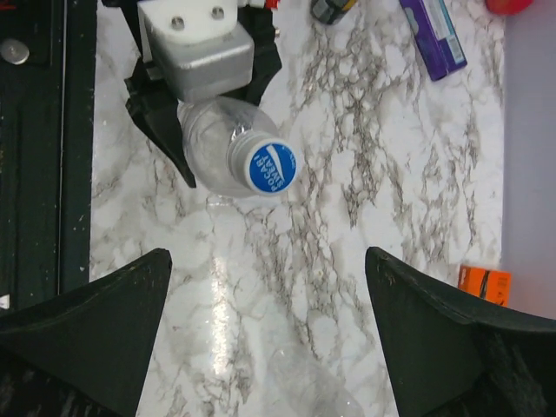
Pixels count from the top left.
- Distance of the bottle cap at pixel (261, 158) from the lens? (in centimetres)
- About 16.0 centimetres.
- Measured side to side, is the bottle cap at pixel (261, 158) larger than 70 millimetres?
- Nope.
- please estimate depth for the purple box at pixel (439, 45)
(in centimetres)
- About 55.7 centimetres.
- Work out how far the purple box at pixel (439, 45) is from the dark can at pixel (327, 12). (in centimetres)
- About 20.2 centimetres.
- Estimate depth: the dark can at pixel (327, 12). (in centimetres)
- About 50.2 centimetres.
